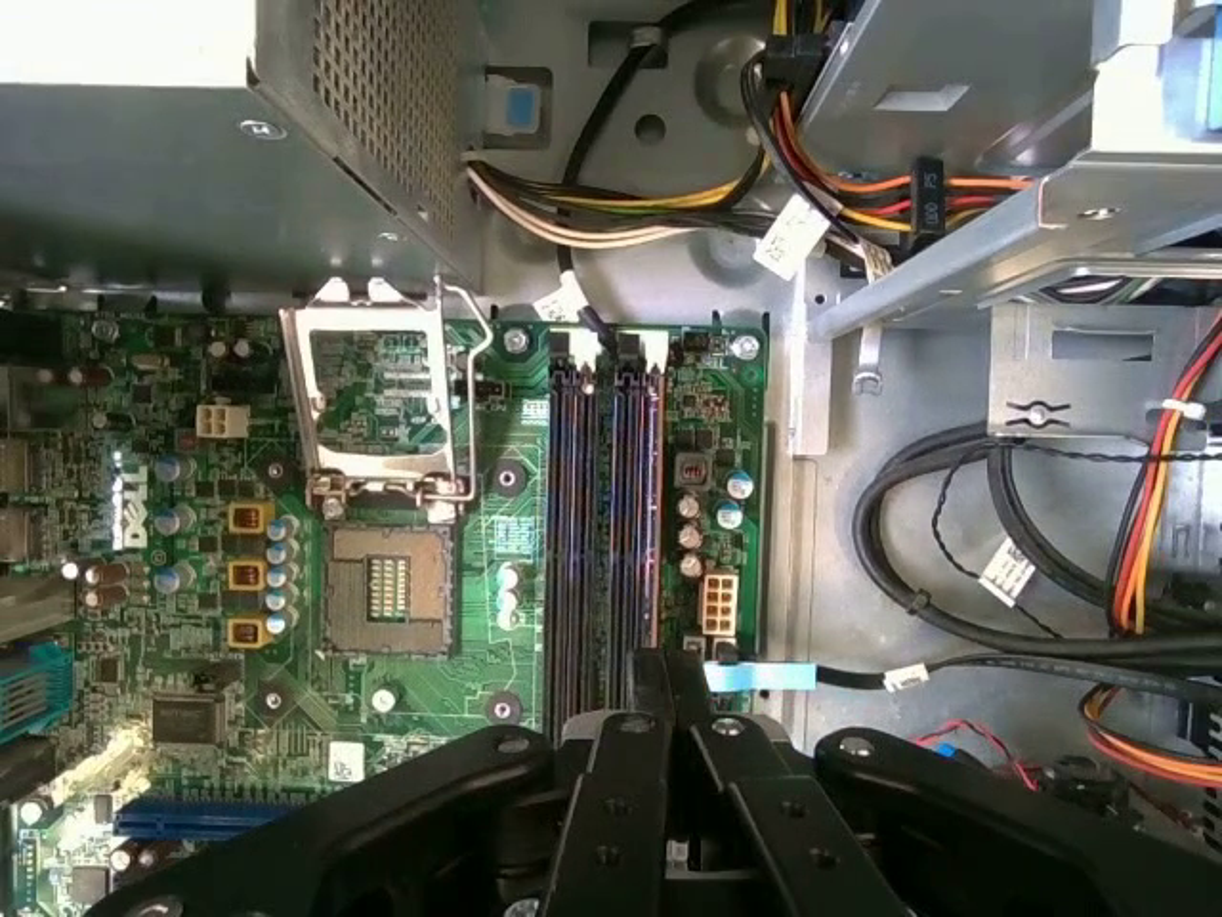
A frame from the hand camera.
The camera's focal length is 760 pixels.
Query: I want to know how far the drive cage at (1012, 165) is from the camera.
(A) 6.4 centimetres
(B) 11.7 centimetres
(C) 21.4 centimetres
Result: (C)
Query: Is the CPU socket at (390, 572) more than 8 centimetres in width?
(A) No
(B) Yes
Result: (A)
Query: Report the point-to-point distance between the green motherboard at (191, 572) and the CPU socket at (390, 572).
(A) 6.4 centimetres
(B) 1.7 centimetres
(C) 3.3 centimetres
Result: (A)
